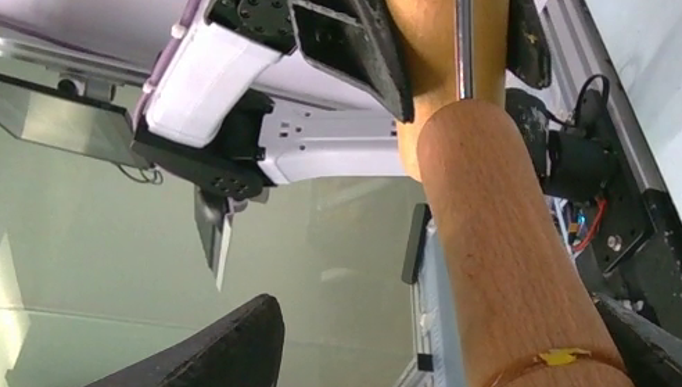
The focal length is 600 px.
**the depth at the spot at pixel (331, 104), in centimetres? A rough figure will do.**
82

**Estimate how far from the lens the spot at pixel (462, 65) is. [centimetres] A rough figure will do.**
18

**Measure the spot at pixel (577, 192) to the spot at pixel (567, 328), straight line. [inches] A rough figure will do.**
19

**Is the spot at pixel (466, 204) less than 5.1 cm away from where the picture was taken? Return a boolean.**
false

